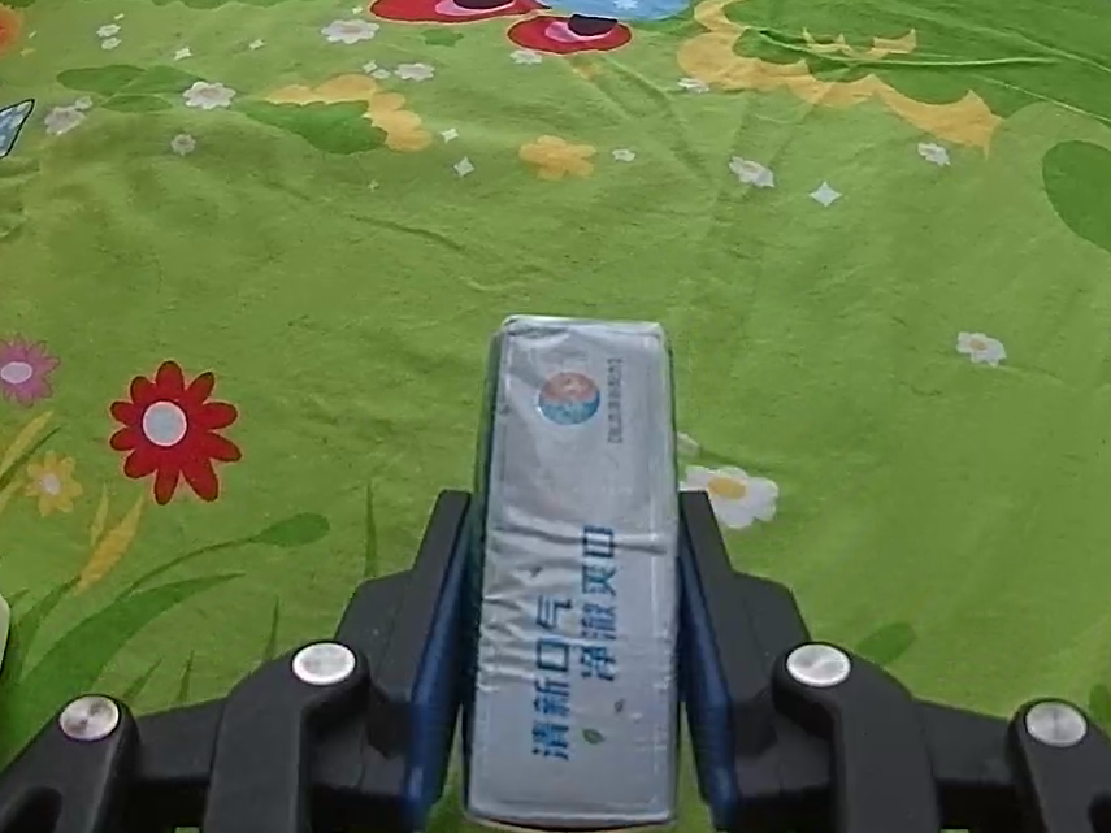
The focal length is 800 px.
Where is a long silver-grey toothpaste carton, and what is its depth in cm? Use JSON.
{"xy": [580, 537], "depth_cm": 9.8}
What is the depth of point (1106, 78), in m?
0.24
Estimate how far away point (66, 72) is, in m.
0.26
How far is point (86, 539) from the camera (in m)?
0.15
